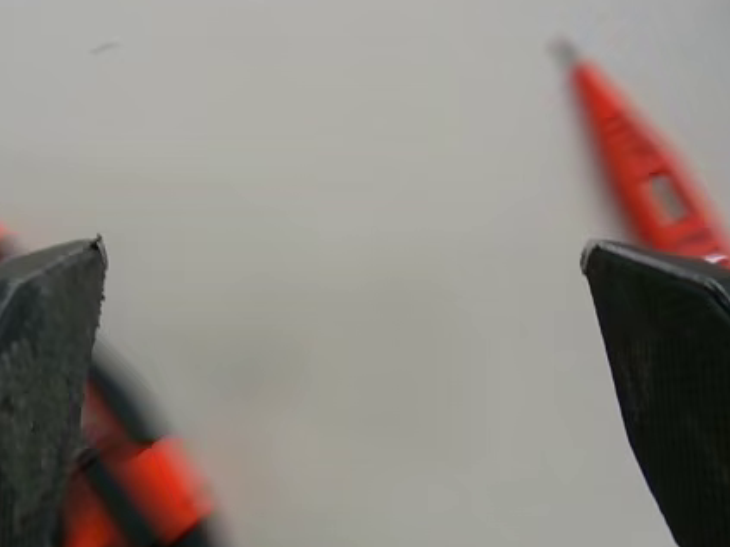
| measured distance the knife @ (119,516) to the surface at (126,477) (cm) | 1.0 |
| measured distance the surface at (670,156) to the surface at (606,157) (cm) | 2.0 |
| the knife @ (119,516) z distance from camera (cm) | 16.4 |
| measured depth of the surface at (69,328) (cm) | 8.1 |
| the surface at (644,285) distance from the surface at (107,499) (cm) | 14.0 |
